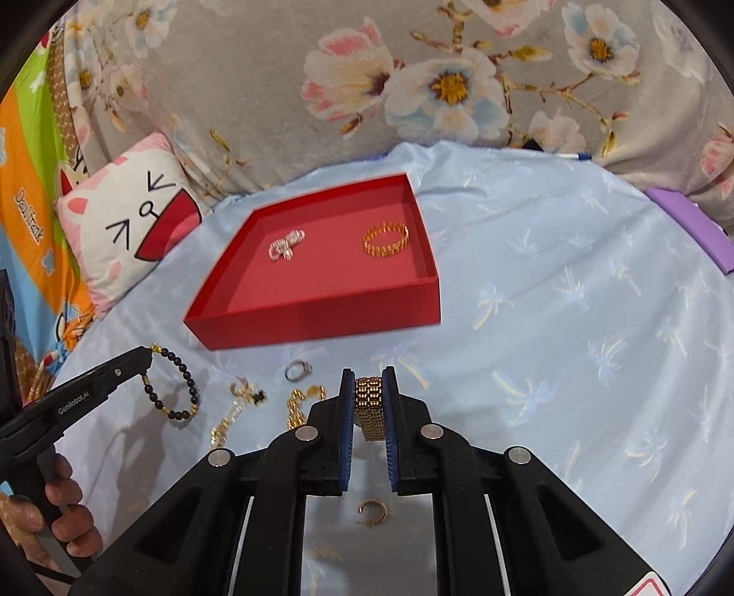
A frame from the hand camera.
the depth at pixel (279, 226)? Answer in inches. ~16.7 inches
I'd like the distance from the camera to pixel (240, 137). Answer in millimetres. ~478 millimetres
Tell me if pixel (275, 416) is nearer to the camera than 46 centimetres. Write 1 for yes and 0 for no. 1
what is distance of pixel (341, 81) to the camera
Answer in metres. ~0.378 metres
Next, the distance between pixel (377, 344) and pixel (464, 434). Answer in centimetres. ~10.2 centimetres
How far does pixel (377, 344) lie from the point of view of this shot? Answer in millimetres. ~233 millimetres
